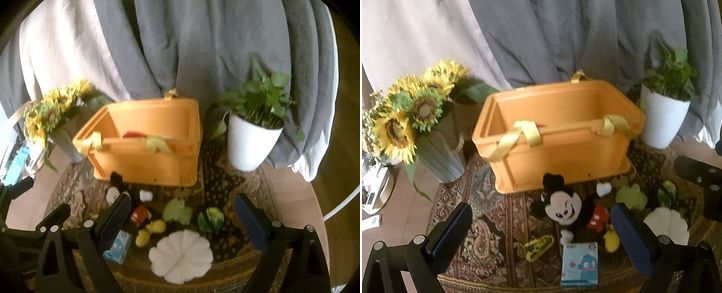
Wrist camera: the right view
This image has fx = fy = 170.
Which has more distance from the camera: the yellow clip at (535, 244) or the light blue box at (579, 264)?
the yellow clip
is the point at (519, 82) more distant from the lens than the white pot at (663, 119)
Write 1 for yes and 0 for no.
1
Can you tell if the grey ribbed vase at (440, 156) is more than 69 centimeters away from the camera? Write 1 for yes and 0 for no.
0
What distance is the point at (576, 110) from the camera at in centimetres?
about 42.1 centimeters
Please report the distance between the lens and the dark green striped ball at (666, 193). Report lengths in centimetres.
about 23.0 centimeters
